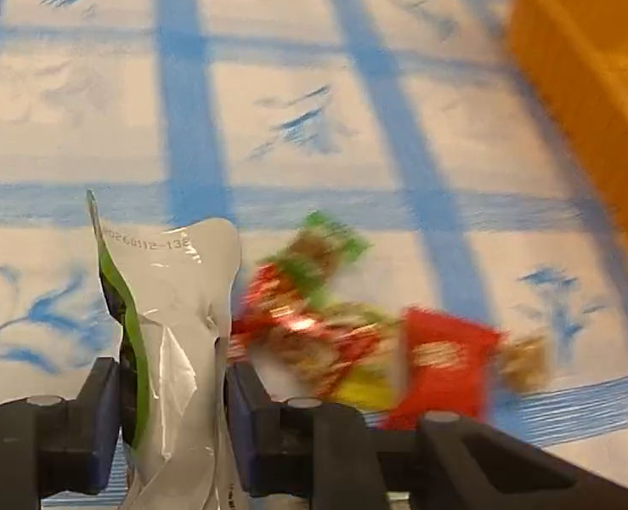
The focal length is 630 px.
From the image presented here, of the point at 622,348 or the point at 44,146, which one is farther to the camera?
the point at 622,348

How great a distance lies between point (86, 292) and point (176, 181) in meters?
0.070

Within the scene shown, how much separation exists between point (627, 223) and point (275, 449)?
0.333m

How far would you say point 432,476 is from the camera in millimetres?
90

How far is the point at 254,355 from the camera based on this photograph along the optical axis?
9.62 inches

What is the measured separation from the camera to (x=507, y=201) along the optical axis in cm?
34.3

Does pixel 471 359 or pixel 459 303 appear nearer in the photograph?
pixel 471 359

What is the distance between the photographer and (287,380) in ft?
0.798

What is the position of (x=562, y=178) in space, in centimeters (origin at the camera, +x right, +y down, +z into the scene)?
(15.7, -4.4, 37.2)

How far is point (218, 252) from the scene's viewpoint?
0.547 ft

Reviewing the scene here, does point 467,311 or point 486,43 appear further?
point 486,43

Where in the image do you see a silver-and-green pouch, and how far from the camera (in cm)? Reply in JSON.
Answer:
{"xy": [177, 346], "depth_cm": 14.6}

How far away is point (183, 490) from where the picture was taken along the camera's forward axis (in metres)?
0.133

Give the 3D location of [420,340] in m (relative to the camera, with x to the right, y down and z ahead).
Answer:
(0.044, 0.035, 0.257)

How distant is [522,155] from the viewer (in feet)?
1.215

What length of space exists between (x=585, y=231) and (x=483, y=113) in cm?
9.6

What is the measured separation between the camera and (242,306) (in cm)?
25.0

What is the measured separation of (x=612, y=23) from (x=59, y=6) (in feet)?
1.445
